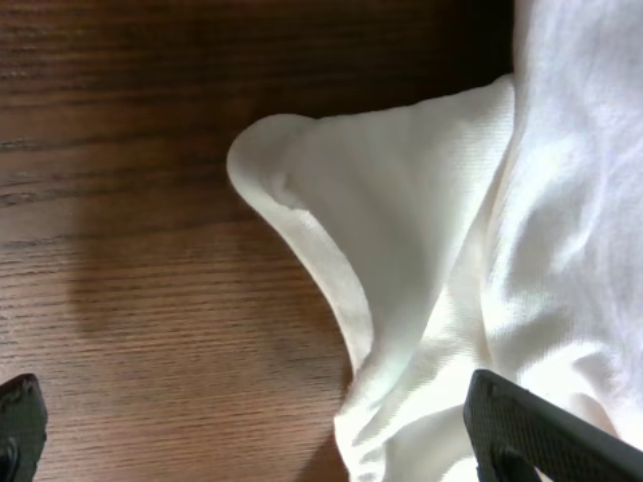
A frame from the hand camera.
After going 1.4 centimetres forward, am I still short of the white cloth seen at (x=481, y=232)? Return JSON.
Answer:
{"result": true}
how far sideways is the white cloth from the tool tip
(Unit: cm) A rough figure will do. Return JSON. Use signs: + is left.
Answer:
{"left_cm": -6}
